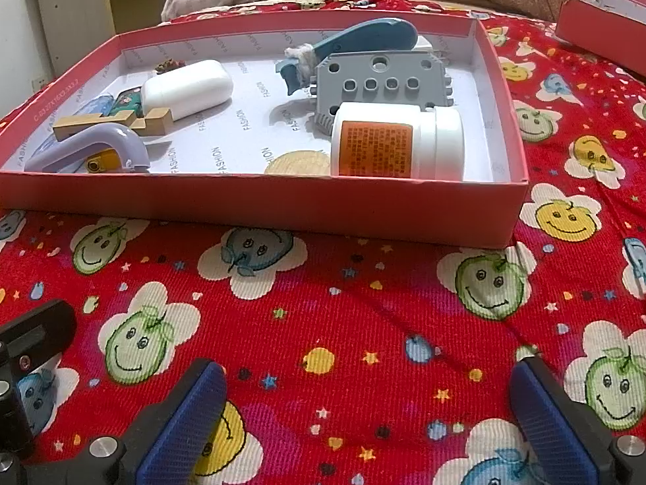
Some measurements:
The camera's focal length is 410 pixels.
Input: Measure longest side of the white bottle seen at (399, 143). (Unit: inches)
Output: 1.7 inches
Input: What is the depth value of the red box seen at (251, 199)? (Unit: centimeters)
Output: 13.5 centimeters
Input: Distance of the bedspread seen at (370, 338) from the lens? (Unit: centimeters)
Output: 12.2 centimeters
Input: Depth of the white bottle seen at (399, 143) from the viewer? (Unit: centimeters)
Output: 12.5 centimeters
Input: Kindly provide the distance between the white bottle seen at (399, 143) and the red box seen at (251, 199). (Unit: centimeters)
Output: 5.4 centimeters
